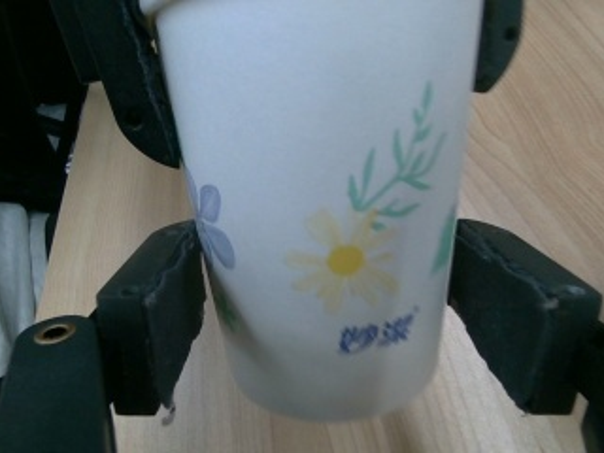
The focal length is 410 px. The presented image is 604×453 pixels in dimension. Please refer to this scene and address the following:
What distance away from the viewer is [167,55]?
7.4 cm

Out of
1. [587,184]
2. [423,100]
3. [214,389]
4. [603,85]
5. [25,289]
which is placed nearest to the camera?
[423,100]

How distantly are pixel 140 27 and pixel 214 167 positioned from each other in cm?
3.5

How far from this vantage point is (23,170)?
31.9cm

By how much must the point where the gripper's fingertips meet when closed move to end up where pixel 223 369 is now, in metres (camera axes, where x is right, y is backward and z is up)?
(-0.040, -0.063, -0.055)

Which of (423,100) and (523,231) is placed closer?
(423,100)

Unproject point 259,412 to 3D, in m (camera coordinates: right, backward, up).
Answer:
(-0.017, -0.163, -0.074)

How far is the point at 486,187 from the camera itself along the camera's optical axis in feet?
0.660

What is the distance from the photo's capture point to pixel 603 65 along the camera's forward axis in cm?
23.3

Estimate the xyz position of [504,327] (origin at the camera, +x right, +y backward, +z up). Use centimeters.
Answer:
(3.6, -7.3, -1.8)

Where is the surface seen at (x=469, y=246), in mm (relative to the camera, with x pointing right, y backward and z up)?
(33, -82, -4)

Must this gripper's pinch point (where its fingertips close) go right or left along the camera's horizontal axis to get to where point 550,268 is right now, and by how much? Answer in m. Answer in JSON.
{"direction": "right", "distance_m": 0.035}

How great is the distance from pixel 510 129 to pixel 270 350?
20.2 cm

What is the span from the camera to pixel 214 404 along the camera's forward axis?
16.7 cm

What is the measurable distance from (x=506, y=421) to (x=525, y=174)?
0.116m

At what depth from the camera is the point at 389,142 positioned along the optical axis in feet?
0.181

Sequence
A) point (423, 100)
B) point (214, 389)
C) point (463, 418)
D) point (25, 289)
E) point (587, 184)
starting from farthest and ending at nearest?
point (25, 289) → point (587, 184) → point (214, 389) → point (463, 418) → point (423, 100)

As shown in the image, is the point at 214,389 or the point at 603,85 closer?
the point at 214,389

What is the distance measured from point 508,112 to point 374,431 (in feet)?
0.588

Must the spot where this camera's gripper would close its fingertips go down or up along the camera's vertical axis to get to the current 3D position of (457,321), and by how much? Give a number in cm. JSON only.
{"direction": "down", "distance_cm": 3.2}

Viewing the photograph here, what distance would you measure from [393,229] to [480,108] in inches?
7.98

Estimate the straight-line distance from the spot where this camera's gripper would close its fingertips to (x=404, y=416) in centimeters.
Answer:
8.2

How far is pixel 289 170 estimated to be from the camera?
56 millimetres

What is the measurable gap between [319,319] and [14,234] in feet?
0.972

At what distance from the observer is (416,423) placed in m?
0.150

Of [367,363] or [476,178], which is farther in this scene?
[476,178]

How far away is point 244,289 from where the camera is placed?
0.220 ft
